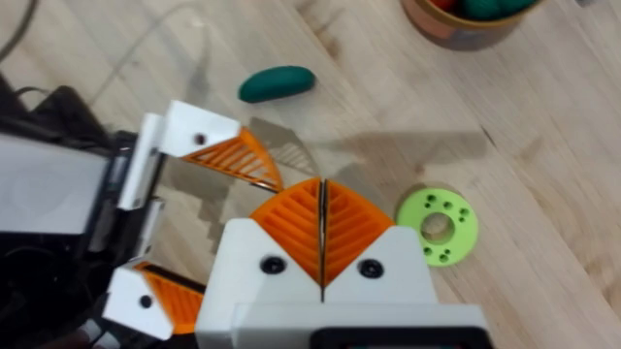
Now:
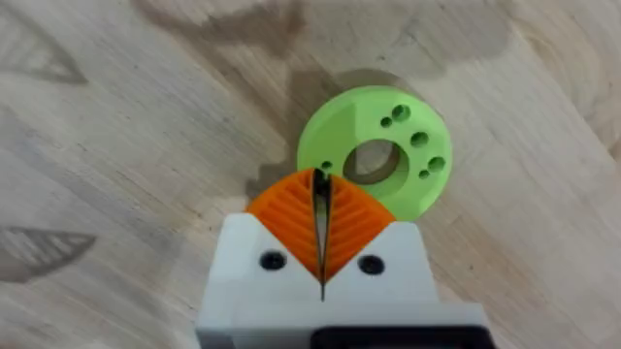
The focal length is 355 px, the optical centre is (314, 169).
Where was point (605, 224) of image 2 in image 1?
[587, 316]
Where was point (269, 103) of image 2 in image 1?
[400, 202]
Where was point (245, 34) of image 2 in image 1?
[398, 171]
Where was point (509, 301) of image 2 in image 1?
out of view
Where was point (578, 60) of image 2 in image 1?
[563, 214]
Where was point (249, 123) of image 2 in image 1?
[389, 210]
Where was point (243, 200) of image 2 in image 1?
hidden
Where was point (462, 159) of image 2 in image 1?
[496, 253]
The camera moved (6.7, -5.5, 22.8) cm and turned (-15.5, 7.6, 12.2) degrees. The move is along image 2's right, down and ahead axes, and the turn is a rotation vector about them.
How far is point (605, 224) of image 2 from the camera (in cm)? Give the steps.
Same point in image 1: (587, 316)
Lens distortion: small
Without the rotation = (587, 316) rotated by (15.5, -7.6, -12.2) degrees = (520, 158)
Parallax in x = 520 - 605 = -85 px
Pixels from centre = 520 - 314 = 206 px
Depth = (focal length * move right - pixels from centre * move ahead) / parallax = (355 * 6.7 - 206 * 22.8) / (-85) = (2378.5 - 4696.8) / (-85) = -2318.3 / (-85) = 27.3 cm
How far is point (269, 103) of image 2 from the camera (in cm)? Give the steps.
Same point in image 1: (400, 202)
Lens distortion: small
Without the rotation = (400, 202) rotated by (15.5, -7.6, -12.2) degrees = (347, 92)
Parallax in x = 347 - 269 = 78 px
Pixels from centre = 347 - 314 = 33 px
Depth = (focal length * move right - pixels from centre * move ahead) / parallax = (355 * 6.7 - 33 * 22.8) / 78 = (2378.5 - 752.4) / 78 = 1626.1 / 78 = 20.8 cm
